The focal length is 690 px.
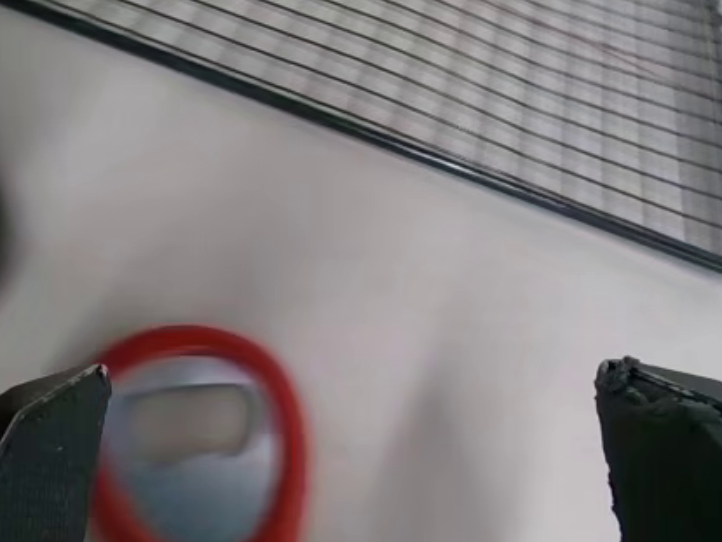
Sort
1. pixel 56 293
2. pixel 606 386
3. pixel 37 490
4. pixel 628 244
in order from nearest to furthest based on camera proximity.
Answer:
pixel 37 490 → pixel 606 386 → pixel 56 293 → pixel 628 244

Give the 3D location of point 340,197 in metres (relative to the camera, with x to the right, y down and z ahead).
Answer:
(-0.006, -0.019, 0.182)

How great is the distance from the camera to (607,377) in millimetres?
100

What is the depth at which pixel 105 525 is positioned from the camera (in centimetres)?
11.3

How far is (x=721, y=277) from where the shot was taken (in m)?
0.214

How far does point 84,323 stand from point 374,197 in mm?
84

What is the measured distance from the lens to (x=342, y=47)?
221 millimetres

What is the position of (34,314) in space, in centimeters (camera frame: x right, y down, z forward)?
(-6.6, 0.9, 13.3)

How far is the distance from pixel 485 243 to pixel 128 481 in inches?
4.44

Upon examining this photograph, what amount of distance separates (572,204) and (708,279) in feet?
0.147

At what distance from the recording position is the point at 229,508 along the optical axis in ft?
0.407

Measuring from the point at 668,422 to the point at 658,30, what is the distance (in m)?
0.250

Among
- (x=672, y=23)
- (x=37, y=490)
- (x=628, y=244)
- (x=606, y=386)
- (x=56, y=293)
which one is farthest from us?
(x=672, y=23)

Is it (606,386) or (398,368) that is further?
(398,368)

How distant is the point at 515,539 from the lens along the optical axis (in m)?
0.141

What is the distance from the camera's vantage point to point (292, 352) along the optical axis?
0.149 metres

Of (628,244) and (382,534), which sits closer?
(382,534)

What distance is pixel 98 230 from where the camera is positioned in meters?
0.150

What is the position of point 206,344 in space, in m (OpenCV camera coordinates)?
(-0.032, 0.015, 0.140)

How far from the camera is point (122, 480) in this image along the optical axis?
0.392ft

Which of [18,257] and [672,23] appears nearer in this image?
[18,257]

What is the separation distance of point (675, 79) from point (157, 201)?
20.5 cm
